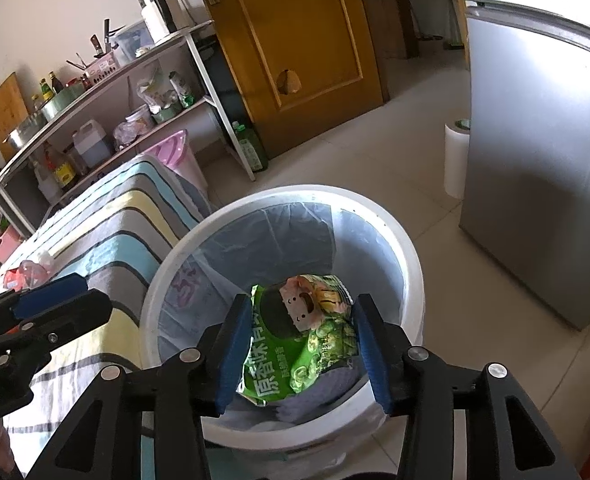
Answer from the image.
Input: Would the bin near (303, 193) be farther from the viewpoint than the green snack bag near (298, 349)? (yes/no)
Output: yes
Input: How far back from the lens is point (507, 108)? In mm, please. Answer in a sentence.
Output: The camera is separated from point (507, 108) by 349 mm.
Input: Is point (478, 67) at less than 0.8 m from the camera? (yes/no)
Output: yes
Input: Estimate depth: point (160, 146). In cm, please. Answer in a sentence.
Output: Looking through the camera, point (160, 146) is about 106.0 cm away.
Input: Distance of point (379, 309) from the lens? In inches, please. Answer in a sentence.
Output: The depth of point (379, 309) is 10.2 in.
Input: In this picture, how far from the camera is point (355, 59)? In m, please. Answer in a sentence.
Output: Point (355, 59) appears at a camera distance of 1.177 m.
